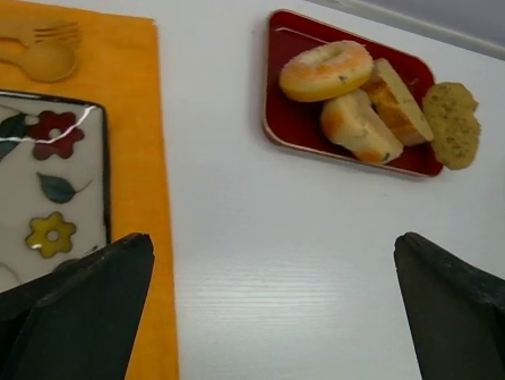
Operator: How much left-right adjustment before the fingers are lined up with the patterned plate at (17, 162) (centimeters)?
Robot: left: 19.8 centimeters
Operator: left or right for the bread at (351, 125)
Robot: right
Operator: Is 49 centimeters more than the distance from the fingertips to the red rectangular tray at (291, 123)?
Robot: yes
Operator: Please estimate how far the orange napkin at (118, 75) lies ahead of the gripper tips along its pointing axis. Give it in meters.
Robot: 0.242 meters
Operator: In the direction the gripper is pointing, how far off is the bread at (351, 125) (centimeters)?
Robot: 23.9 centimeters
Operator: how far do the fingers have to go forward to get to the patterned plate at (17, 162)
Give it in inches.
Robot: 5.6 inches
